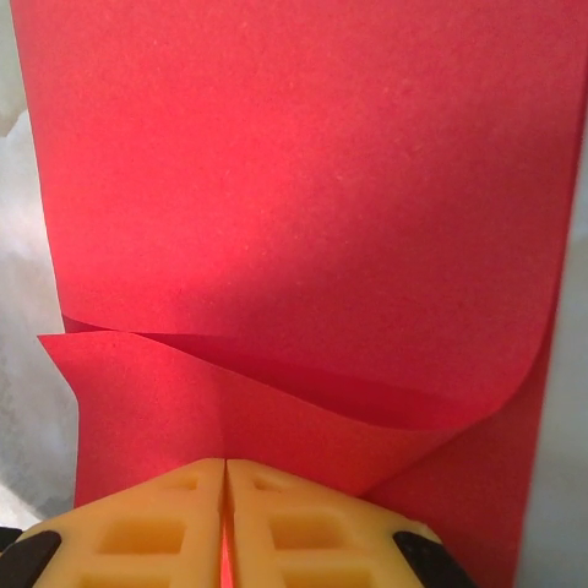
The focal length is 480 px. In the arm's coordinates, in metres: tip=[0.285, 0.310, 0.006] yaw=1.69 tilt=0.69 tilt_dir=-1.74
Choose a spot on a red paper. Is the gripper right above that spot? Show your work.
Red paper: pixel (308, 199)
Spot straight below the gripper: (231, 481)
Offset right in the picture ≈ 0.018 m
Offset up in the picture ≈ 0.054 m
Picture right, in the arm's axes = (cos(yaw), sin(yaw)) = (cos(1.69), sin(1.69)) = (-0.119, 0.993)
Picture up, in the arm's axes = (-sin(yaw), cos(yaw)) = (-0.993, -0.119)
Move = offset right × picture right + offset up × picture up = 0.018 × (-0.119, 0.993) + 0.054 × (-0.993, -0.119) = (-0.056, 0.011) m
Goal = tip + move = (0.285, 0.310) + (-0.056, 0.011) = (0.229, 0.321) m
Distance to move = √((-0.056)² + 0.011²) = 0.057 m
Lined up (within 0.02 m)? 0.057 ≥ 0.02, so no
